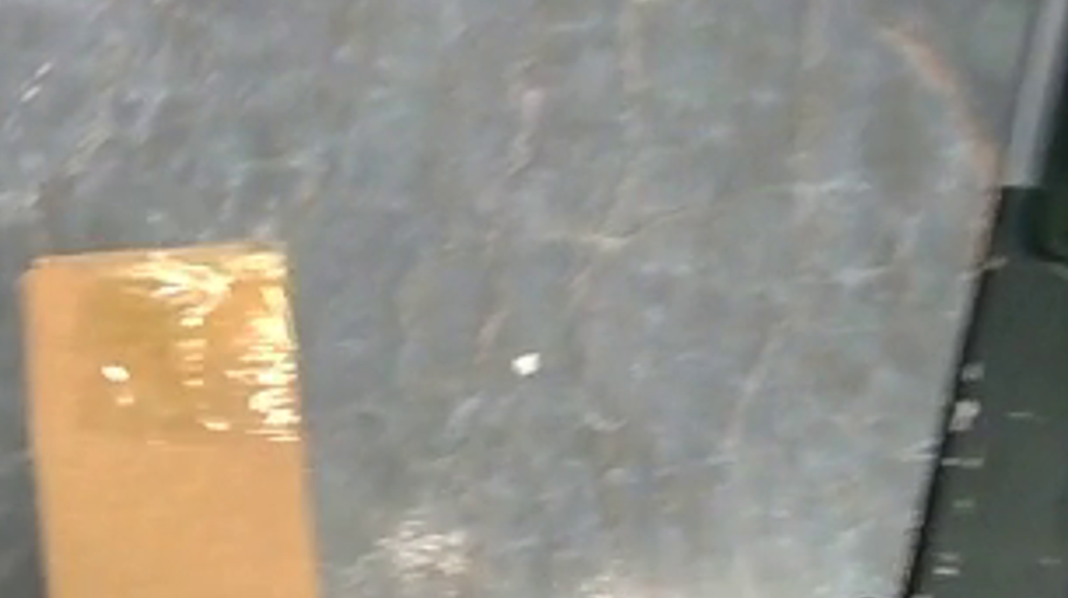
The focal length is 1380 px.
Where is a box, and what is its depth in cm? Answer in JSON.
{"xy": [166, 368], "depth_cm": 26.6}
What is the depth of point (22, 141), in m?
0.465
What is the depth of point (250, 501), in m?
0.265
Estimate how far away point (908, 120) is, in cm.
52.8
